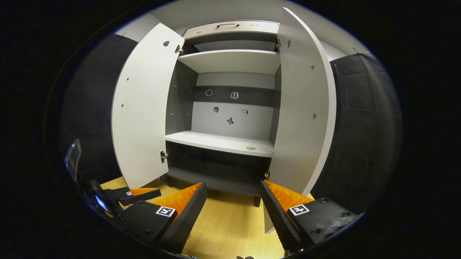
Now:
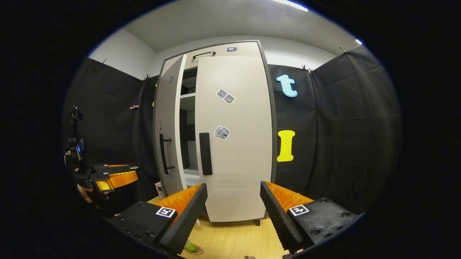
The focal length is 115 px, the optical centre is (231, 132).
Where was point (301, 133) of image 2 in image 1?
hidden
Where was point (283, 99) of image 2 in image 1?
hidden
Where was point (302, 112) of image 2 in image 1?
hidden
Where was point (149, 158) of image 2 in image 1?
hidden
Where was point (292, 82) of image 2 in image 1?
hidden
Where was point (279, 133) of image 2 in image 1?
hidden
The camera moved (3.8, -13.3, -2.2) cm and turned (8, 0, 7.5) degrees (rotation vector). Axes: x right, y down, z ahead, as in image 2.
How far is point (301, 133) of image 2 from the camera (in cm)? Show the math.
Match in image 1: hidden, so can't triangulate
Depth ≈ 91.9 cm
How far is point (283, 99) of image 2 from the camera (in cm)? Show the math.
Match in image 1: hidden, so can't triangulate
Depth ≈ 95.6 cm
